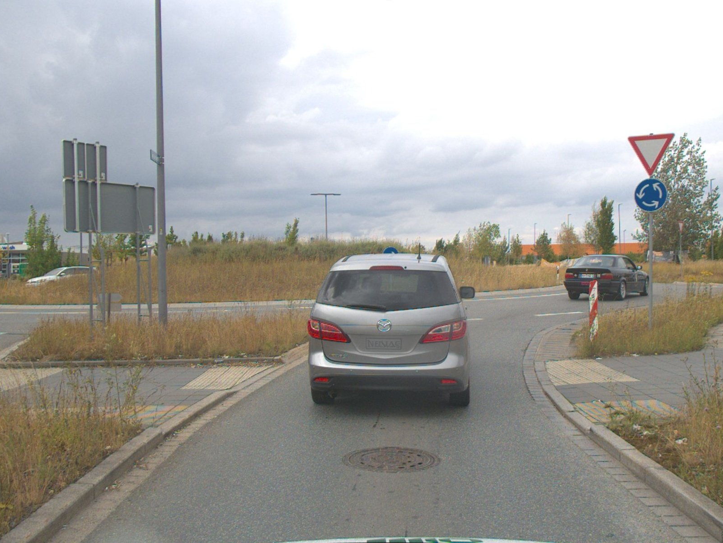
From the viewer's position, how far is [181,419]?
7050mm

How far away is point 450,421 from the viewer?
7012mm

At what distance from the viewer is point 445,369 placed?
699 cm

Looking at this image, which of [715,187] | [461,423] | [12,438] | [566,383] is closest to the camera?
[12,438]

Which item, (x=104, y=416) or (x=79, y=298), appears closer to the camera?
(x=104, y=416)

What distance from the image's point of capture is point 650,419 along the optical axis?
21.5ft

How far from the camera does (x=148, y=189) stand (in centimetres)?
1435

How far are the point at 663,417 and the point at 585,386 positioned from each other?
5.99 ft

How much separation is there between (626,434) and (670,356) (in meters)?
5.31

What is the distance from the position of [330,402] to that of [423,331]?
1150 millimetres

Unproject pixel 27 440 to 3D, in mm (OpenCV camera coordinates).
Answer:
(-2155, 1044, 4798)

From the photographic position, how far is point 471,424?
7.06m

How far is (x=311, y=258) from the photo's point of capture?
99.4ft

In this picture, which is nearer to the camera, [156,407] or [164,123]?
[156,407]

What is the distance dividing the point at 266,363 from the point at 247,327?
2.68m

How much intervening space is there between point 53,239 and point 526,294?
49.4 metres

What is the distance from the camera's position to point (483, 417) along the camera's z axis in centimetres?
732

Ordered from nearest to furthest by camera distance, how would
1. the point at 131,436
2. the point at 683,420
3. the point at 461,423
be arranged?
the point at 131,436 → the point at 683,420 → the point at 461,423

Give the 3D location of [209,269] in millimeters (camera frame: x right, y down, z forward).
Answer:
(-5789, -73, 28098)

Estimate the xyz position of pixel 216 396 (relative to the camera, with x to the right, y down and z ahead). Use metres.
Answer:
(-1.61, 1.32, 8.20)

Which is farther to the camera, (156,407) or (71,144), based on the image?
(71,144)

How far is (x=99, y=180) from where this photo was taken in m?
13.4

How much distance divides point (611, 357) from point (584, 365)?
2.88ft
